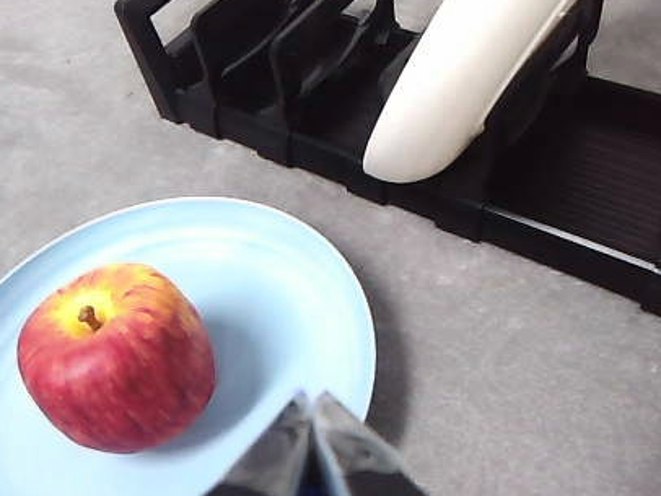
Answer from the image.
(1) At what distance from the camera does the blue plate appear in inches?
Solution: In this image, the depth of the blue plate is roughly 12.2 inches.
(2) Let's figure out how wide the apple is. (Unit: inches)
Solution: To grasp the apple, the gripper must open about 2.7 inches.
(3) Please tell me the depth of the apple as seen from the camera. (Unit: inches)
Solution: The apple sits 10.4 inches from the camera.
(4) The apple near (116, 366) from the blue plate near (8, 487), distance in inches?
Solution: The distance of the apple near (116, 366) from the blue plate near (8, 487) is about 3.7 inches.
